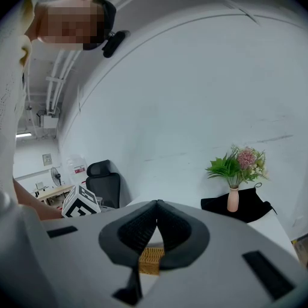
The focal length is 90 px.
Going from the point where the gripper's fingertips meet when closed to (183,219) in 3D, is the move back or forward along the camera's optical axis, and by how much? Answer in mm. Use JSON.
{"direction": "back", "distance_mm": 44}

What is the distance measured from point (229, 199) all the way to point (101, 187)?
108.0 cm

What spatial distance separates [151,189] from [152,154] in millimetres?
278

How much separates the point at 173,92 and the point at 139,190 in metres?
0.78

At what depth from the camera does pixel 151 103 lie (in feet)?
1.91

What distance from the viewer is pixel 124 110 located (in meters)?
0.71

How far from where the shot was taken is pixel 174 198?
1.961 feet

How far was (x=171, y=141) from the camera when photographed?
55.6 cm

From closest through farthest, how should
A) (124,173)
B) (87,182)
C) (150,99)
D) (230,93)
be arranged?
(230,93) → (150,99) → (124,173) → (87,182)

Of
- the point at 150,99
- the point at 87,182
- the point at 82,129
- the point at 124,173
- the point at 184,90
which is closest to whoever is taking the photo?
the point at 184,90

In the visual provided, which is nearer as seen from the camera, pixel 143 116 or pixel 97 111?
pixel 143 116

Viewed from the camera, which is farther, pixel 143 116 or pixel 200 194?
pixel 143 116

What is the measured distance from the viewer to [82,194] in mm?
164

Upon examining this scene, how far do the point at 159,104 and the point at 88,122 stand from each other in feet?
3.60

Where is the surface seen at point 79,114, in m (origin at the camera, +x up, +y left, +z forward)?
(0.668, 1.264, 1.243)

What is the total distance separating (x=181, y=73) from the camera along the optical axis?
44.6 centimetres

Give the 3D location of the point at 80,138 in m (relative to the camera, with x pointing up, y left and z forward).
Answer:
(0.262, 1.252, 1.309)

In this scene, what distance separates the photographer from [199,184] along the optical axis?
19.64 inches

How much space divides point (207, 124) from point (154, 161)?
412 mm

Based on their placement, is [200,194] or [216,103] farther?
[200,194]

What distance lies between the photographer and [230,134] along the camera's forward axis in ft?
1.24

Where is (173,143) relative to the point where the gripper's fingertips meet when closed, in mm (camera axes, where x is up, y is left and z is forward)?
(117, -119, 448)

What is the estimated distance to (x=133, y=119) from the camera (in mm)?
678

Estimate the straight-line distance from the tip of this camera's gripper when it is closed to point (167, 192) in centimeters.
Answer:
56.6

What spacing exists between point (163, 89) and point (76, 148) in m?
1.86

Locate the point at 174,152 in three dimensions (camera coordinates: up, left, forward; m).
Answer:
(0.009, -0.126, 0.558)

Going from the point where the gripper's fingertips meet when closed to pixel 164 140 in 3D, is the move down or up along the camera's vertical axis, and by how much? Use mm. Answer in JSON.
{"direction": "up", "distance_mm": 142}
